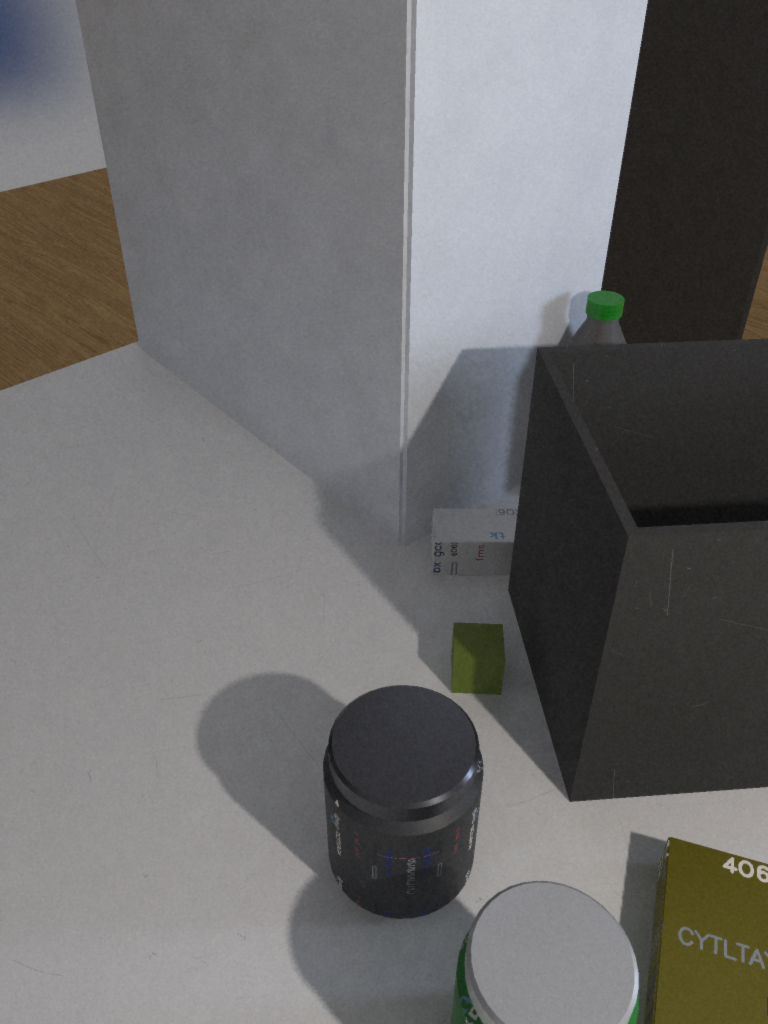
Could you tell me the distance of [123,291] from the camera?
3450 mm

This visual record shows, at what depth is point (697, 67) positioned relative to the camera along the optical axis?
220.8 centimetres

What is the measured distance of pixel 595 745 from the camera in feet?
1.74

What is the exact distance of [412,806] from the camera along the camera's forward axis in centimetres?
43.7

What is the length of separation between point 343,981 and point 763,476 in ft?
1.50

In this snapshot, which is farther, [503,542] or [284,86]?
[503,542]

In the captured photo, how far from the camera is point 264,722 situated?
2.010 feet

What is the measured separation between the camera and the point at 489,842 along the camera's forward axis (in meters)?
0.54

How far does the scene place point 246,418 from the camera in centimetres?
90.2

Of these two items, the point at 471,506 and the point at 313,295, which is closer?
the point at 313,295

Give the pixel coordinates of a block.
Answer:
(477, 658)

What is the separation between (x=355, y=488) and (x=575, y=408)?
29.8 cm

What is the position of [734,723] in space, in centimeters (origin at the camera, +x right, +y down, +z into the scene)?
(21.1, 12.7, 52.7)

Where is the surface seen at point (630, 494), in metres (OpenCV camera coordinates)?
(0.186, -0.013, 0.661)

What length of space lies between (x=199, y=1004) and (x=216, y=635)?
27.2cm

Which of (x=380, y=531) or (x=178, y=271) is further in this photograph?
(x=178, y=271)

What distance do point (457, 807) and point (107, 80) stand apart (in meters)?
0.76

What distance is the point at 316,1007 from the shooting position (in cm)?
46.4
